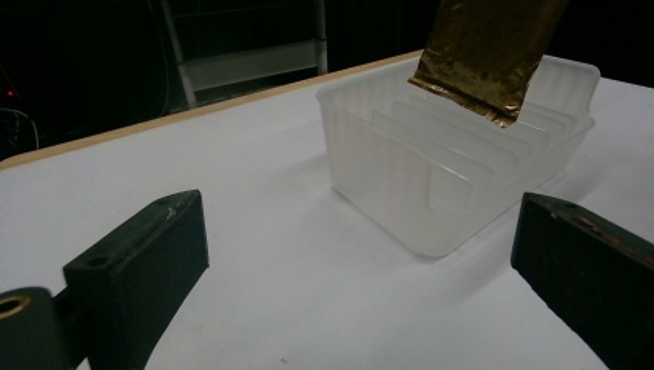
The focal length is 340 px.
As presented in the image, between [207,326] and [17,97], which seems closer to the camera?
[207,326]

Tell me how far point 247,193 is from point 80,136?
1675 mm

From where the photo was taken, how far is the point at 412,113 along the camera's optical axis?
1.073ft

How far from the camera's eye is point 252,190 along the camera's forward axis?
32.0 cm

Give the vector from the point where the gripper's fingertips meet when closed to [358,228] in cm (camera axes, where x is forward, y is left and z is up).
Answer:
(16.2, -1.6, -2.8)

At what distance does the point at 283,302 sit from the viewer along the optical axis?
0.731 ft

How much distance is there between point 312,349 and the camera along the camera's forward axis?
19.8cm

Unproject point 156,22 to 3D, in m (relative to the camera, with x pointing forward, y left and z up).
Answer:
(1.402, 0.720, 0.688)

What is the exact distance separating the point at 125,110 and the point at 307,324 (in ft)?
5.241

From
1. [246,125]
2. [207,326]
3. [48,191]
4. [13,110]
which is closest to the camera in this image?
[207,326]

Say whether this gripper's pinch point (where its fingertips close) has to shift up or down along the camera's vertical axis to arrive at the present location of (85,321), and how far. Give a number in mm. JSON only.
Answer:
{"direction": "down", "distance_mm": 17}

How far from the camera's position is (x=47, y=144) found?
1490 mm

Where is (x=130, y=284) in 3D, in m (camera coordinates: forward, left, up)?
(0.063, 0.037, -0.019)

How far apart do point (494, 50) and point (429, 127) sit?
0.373 feet

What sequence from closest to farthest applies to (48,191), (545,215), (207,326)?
(545,215), (207,326), (48,191)

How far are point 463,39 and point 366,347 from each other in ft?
0.692

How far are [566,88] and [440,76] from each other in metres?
0.159

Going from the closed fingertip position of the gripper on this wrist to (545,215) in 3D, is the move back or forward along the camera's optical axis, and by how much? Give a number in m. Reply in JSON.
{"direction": "back", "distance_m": 0.036}

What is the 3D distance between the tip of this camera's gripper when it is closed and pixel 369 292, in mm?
133

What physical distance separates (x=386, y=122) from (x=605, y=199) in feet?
0.684

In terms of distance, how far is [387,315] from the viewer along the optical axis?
0.701 feet

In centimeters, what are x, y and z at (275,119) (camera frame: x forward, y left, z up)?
(44.1, 6.8, 8.7)

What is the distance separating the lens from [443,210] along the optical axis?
0.231 metres

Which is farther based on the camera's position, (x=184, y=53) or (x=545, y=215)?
(x=184, y=53)

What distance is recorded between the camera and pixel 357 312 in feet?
0.709

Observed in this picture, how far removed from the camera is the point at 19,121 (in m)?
1.393

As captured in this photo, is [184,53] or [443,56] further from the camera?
[184,53]
